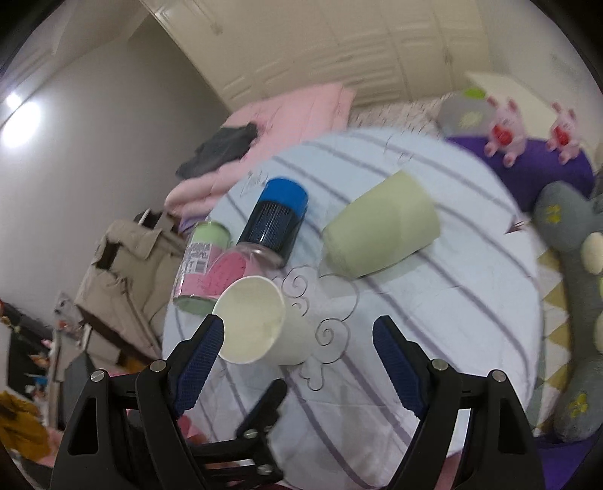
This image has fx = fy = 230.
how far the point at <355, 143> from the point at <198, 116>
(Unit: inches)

~124.1 in.

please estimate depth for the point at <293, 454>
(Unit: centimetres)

~16.3 cm.

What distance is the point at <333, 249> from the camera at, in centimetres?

~20.7 cm.

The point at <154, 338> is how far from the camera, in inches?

~29.3 in.

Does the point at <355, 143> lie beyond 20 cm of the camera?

Yes.

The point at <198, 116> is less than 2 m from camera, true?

No.

